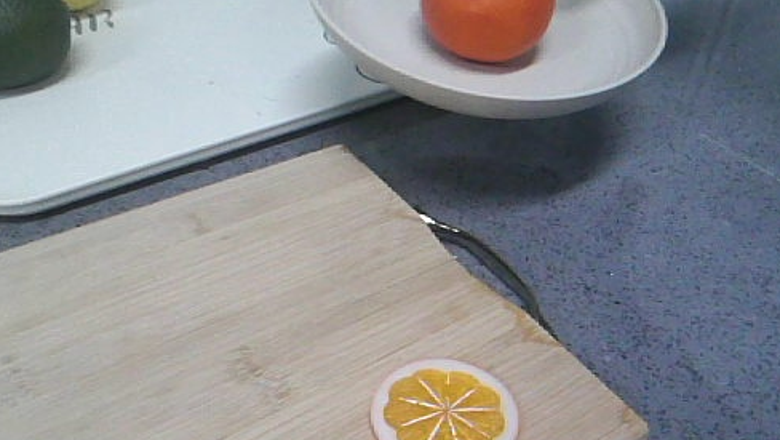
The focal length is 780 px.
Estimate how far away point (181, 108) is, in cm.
47.8
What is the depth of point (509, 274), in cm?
39.2
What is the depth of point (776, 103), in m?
0.524
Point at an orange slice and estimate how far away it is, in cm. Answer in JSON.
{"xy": [441, 404], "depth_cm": 30.9}
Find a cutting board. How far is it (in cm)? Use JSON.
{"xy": [159, 372], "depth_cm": 32.0}
